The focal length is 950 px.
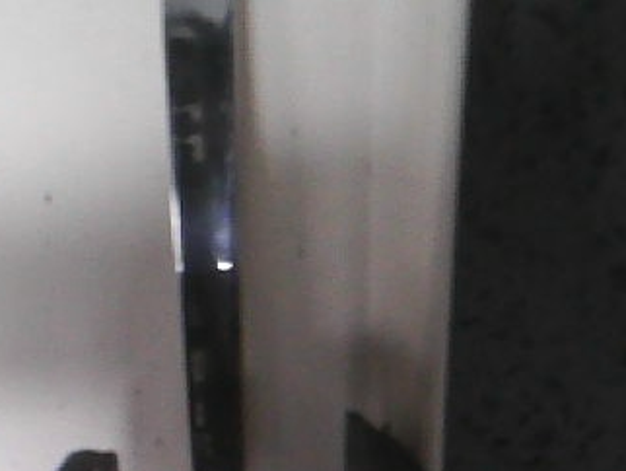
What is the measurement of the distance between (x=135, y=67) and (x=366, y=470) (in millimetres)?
55

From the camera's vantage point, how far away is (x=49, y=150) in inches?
4.67

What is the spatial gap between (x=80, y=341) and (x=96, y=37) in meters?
0.040

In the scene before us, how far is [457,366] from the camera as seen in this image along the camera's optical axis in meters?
0.130

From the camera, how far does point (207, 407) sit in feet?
0.422

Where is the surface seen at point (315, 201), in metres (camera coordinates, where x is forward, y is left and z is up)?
(0.121, 0.000, 0.004)

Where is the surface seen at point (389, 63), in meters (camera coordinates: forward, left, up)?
(0.115, -0.009, 0.020)

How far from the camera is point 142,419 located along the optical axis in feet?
0.427

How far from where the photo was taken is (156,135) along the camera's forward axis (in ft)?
0.388

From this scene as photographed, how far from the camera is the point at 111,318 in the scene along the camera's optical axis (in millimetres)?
126

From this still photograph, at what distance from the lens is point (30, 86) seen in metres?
0.116

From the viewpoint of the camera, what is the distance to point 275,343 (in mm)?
127

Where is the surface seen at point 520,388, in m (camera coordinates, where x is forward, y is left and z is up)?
(0.131, -0.027, -0.020)

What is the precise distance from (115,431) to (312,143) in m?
0.049

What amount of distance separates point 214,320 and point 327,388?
0.018m

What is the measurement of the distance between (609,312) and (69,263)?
2.76 inches

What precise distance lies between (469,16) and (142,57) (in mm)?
39

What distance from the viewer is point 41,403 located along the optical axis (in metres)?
0.129
